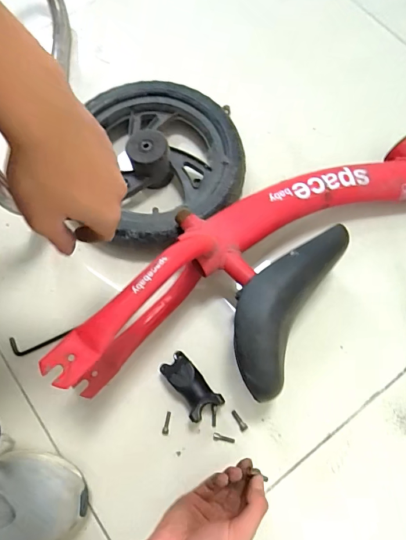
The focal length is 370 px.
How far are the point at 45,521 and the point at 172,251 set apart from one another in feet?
1.002

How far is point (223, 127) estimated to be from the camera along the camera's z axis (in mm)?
549

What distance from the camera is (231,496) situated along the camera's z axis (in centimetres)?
37.6

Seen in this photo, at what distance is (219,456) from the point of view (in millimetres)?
431

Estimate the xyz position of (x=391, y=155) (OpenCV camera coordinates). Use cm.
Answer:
(27.1, -16.3, 52.8)

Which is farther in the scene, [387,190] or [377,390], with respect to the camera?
[387,190]

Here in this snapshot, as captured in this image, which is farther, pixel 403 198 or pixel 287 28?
pixel 287 28

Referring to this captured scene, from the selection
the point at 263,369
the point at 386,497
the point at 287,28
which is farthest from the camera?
the point at 287,28

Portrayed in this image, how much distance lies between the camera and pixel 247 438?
1.427 ft

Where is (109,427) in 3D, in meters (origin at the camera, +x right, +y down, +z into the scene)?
(-0.116, 0.197, 0.456)

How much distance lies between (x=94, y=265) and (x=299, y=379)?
1.048ft

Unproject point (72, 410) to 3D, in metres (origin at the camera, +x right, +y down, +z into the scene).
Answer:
(-0.164, 0.178, 0.466)

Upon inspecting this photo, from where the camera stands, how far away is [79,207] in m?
0.268

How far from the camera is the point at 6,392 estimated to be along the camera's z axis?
472mm

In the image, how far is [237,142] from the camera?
0.539 metres

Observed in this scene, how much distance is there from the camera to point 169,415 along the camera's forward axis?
449mm

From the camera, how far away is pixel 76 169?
0.798 ft

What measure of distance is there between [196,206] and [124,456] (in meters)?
0.330

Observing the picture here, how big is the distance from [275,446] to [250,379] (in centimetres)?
12.6

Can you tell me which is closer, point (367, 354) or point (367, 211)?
point (367, 354)

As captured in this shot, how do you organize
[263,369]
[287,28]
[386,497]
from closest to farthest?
[263,369]
[386,497]
[287,28]

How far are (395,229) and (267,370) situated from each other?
30.9cm

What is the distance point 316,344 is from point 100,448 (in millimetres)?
300
